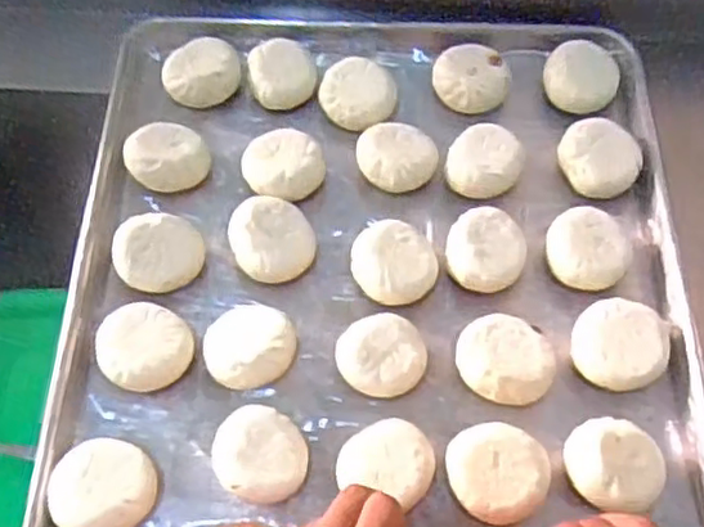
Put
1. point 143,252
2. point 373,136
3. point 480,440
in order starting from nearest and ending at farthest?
1. point 480,440
2. point 143,252
3. point 373,136

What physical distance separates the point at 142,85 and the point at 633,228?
0.38 meters

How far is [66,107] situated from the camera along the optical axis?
70.2 centimetres

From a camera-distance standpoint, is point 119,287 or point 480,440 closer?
point 480,440

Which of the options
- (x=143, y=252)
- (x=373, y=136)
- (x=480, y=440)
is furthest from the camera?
(x=373, y=136)

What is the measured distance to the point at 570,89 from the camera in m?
0.60

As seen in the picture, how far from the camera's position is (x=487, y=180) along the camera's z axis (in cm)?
56.6

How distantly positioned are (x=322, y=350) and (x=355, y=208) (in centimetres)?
11.1

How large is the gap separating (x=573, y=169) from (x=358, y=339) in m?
0.20

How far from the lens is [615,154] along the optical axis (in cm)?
56.5

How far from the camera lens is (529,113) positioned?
0.62m

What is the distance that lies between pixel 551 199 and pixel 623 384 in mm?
157

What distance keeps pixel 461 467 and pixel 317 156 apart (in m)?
0.24

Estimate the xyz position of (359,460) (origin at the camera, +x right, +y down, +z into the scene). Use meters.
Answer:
(0.005, 0.116, 0.475)

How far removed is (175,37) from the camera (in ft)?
2.24

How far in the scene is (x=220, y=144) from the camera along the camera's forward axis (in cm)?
60.5

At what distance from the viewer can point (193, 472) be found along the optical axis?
495 mm

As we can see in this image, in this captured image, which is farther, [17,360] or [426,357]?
[17,360]

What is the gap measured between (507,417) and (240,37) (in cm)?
35.6

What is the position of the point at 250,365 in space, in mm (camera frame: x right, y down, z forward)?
(-62, 63, 494)

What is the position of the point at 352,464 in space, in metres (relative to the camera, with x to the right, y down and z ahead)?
(0.000, 0.119, 0.476)

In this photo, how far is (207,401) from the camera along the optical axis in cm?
51.3

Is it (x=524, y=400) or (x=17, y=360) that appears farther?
(x=17, y=360)
